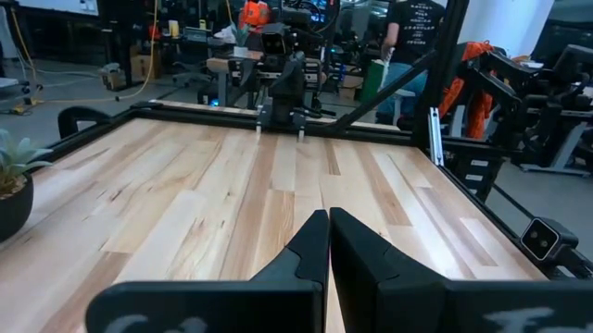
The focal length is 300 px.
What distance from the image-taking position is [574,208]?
2.607 metres

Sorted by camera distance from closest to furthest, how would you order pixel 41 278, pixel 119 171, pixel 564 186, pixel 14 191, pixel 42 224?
pixel 41 278 < pixel 14 191 < pixel 42 224 < pixel 119 171 < pixel 564 186

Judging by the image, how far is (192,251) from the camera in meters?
0.341

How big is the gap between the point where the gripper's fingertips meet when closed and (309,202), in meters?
0.362

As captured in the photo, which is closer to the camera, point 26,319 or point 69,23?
point 26,319

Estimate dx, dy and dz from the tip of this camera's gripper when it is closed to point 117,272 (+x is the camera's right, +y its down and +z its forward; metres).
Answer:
(-0.195, 0.086, 0.192)

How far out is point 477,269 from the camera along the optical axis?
0.369 metres

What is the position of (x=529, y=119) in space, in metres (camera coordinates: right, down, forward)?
(0.577, -0.125, 0.745)

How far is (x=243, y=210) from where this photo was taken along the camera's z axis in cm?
42.7

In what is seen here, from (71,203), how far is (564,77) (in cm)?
96.4

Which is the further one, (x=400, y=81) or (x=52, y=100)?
(x=52, y=100)

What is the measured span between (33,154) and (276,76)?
15.31 inches

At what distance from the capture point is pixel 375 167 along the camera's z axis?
0.627 metres

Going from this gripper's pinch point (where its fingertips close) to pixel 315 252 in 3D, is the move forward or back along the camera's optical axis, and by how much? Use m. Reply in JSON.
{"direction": "back", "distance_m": 0.039}

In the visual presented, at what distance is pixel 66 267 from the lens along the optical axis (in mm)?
298

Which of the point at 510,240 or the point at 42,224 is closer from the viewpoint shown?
the point at 42,224

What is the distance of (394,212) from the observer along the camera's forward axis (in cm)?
47.4

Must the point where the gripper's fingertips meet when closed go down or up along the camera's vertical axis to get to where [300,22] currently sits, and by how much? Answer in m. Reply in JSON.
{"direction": "up", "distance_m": 0.305}

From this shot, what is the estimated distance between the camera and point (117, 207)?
0.399 metres

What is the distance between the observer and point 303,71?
560 mm

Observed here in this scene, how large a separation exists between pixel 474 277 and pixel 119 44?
480.7cm

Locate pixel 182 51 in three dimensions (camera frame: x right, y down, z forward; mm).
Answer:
(-1600, -1610, 4060)

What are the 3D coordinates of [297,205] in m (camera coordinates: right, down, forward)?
(-0.003, 0.055, 0.457)

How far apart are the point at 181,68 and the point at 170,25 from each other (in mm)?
1046

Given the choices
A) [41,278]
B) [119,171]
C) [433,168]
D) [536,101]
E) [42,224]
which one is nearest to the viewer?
[41,278]

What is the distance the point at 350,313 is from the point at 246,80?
1.695 feet

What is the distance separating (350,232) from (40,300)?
1.049 feet
